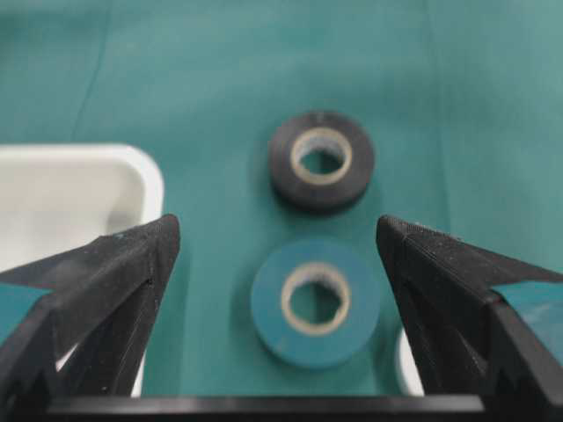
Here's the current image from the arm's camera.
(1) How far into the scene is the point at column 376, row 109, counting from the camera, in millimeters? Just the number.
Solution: 387
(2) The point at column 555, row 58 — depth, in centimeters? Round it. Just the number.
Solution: 40
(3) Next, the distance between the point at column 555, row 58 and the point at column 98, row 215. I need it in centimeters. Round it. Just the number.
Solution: 34
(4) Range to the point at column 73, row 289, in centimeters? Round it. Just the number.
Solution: 10
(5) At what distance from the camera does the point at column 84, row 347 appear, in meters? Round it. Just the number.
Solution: 0.13
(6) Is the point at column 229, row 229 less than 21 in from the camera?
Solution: Yes
